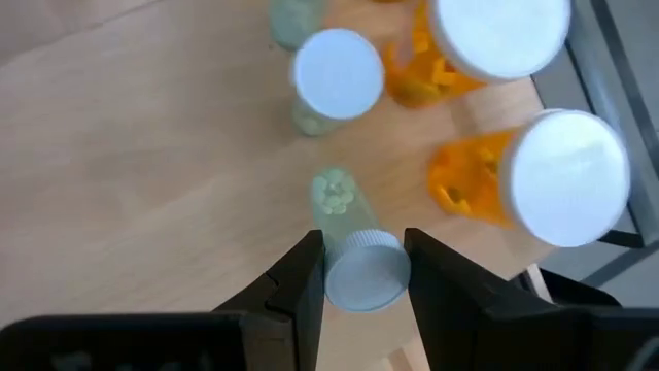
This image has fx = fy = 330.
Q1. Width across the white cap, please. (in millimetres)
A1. ~26mm

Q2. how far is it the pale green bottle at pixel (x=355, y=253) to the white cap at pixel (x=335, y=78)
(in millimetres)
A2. ~50mm

